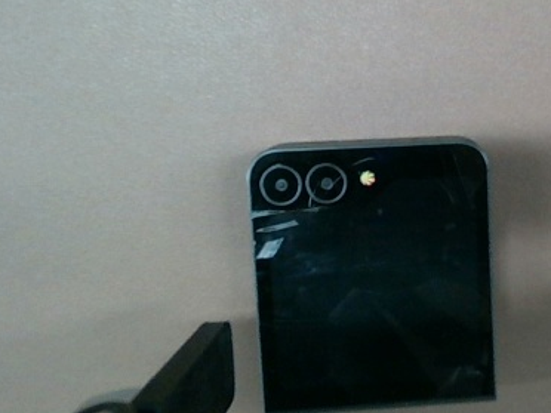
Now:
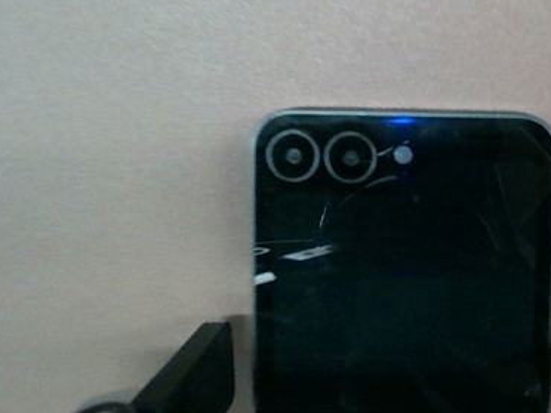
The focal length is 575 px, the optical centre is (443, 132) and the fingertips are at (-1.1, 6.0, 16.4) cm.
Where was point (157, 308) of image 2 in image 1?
[168, 306]
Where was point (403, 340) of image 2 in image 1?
[378, 319]
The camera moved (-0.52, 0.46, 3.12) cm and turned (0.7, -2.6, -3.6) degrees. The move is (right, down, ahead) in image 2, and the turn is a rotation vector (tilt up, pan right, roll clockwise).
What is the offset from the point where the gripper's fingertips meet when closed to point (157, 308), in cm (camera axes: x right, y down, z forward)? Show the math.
Same point in image 1: (168, 306)
Lens distortion: small
Corrected for the turn = (168, 306) rotated by (-0.7, 2.6, 3.6) degrees = (188, 293)
Shift in x = 188 - 157 = 31 px
Pixels from centre = 188 - 443 = -255 px
Depth = (focal length * move right - pixels from centre * move ahead) / shift = (575 * (-0.52) - (-255) * 3.12) / 31 = (-299 - (-795.6)) / 31 = 496.6 / 31 = 16.0 cm
Right of the camera = (x - centre x) * depth / focal length = (157 - 443) * 16.0 / 575 = -8.0 cm
Down from the camera = (y - centre y) * depth / focal length = (308 - 132) * 16.0 / 575 = 4.9 cm
Offset = (right, down, depth) - fingertips = (-8.0, 4.9, 16.0) - (-1.1, 6.0, 16.4) = (-6.9, -1.1, -0.4) cm
Between the fingers? no
